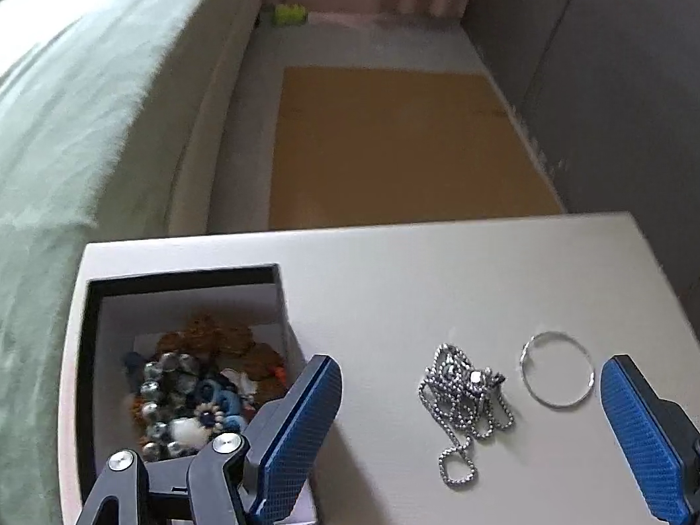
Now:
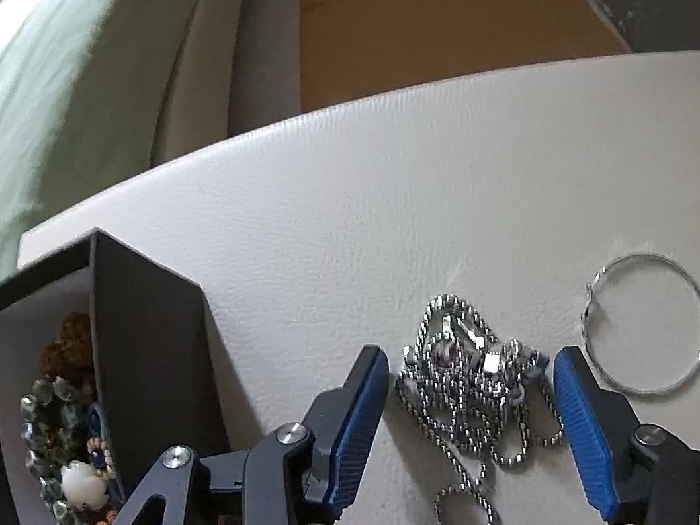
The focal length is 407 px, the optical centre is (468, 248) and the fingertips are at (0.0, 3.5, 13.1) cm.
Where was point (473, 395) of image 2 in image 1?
[465, 394]
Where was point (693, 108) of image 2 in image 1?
[593, 254]
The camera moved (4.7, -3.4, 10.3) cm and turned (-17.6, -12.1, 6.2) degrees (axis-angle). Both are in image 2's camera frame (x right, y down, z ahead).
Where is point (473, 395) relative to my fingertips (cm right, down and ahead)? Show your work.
In image 1: (465, 394)
Lens distortion: small
Without the rotation = (465, 394) rotated by (17.6, 12.1, -6.2) degrees = (559, 260)
Parallax in y = 260 - 395 = -135 px
Pixels from centre = 260 - 248 = 12 px
Depth = (focal length * move down - pixels from centre * move ahead) / parallax = (407 * (-3.4) - 12 * 10.3) / (-135) = (-1383.8 - 123.6) / (-135) = -1507.4 / (-135) = 11.2 cm
Right of the camera ≈ 0.2 cm
Down from the camera ≈ 4.2 cm
From the fingertips = (right, down, depth) - fingertips = (0.2, 4.2, 11.2) - (0.0, 3.5, 13.1) = (0.2, 0.7, -1.9) cm
Between the fingers? yes
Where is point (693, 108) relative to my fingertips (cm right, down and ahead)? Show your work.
In image 1: (593, 254)
Lens distortion: too large to triangulate
Depth ≈ 16.2 cm
Right of the camera ≈ 10.6 cm
Down from the camera ≈ -6.6 cm
From the fingertips = (right, down, depth) - fingertips = (10.6, -6.6, 16.2) - (0.0, 3.5, 13.1) = (10.6, -10.1, 3.1) cm
Between the fingers? no
